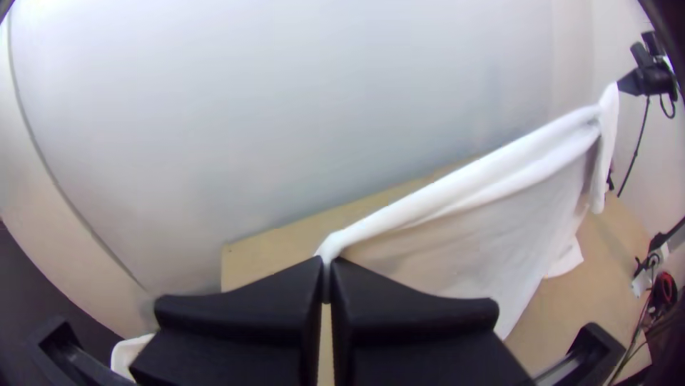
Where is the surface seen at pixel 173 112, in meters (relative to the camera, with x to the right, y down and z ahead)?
(-0.322, -0.182, 0.430)

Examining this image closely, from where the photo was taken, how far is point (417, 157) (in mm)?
672

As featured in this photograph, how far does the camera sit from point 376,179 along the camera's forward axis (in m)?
0.675

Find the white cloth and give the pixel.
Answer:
[457,236]

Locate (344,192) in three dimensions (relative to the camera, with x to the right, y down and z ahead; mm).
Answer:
(54, -15, 669)

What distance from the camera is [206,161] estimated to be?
0.514 m

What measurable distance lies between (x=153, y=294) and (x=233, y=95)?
0.762 meters

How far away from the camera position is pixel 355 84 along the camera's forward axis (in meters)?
0.510

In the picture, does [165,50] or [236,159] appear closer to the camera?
[165,50]

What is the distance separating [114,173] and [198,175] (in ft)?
0.791

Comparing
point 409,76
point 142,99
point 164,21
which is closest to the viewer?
point 164,21

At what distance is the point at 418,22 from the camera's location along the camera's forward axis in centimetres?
45.0

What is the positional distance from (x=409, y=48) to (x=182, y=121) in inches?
21.42

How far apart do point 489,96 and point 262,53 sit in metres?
0.684

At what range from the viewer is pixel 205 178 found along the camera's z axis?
535mm

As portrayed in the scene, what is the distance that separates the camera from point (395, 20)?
439 millimetres

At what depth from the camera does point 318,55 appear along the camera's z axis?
454 millimetres

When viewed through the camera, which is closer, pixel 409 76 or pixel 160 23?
pixel 160 23
